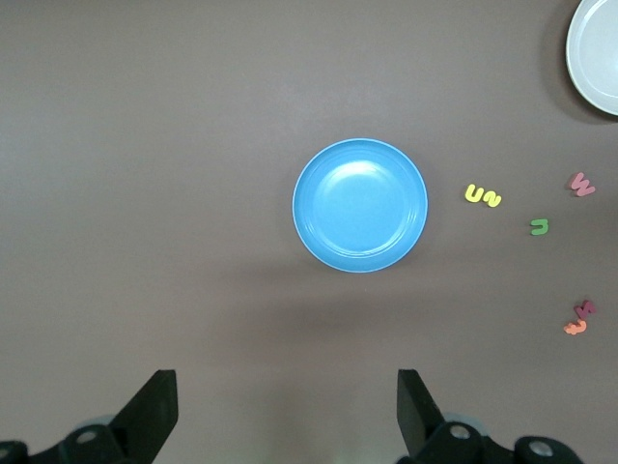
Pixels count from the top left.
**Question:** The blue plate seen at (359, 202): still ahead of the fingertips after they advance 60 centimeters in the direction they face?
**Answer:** No.

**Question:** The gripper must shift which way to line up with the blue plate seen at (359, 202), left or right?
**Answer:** Right.

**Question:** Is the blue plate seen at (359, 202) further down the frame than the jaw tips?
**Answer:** No.

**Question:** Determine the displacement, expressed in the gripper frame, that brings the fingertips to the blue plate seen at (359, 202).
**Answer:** 8.1 centimeters right, 7.7 centimeters up, 40.8 centimeters forward.

